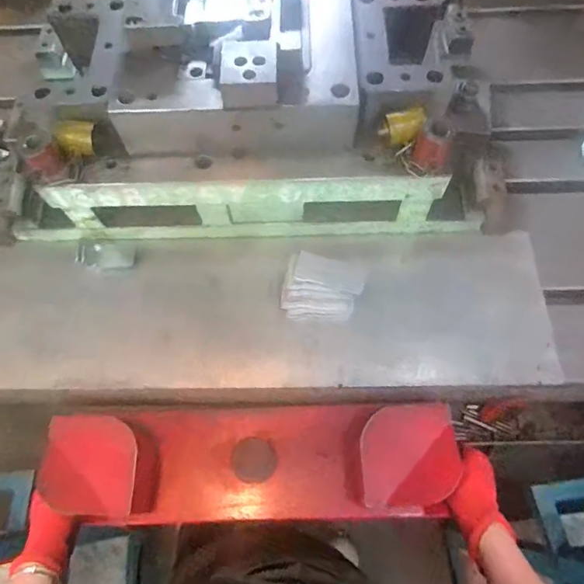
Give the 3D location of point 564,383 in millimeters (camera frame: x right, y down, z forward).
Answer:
(346, 116, 576)

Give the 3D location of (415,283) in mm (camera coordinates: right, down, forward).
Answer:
(174, -11, 640)

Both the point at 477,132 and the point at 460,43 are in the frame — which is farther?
the point at 460,43

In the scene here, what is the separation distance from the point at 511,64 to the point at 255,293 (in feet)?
2.228

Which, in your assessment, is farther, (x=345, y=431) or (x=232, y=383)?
(x=345, y=431)

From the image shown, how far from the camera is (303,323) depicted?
23.57 inches

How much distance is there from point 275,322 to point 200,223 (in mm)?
181

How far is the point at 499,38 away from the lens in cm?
84.0

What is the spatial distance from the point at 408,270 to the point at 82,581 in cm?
117.4

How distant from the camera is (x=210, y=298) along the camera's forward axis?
622 millimetres

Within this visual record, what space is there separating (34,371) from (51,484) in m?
0.145

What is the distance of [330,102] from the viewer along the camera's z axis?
0.505 metres

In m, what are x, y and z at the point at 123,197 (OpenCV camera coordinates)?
(-0.212, -0.118, 0.566)

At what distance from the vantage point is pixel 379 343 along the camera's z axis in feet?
1.962

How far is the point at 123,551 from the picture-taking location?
1.195 meters

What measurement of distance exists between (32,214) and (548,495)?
2.970 ft

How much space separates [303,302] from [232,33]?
331 millimetres

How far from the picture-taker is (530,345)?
1.913ft

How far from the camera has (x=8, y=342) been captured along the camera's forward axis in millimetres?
605

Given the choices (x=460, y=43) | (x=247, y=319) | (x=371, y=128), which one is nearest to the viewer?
(x=371, y=128)

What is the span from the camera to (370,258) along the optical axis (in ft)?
2.149

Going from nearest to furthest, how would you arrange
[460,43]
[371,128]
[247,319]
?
[371,128], [247,319], [460,43]
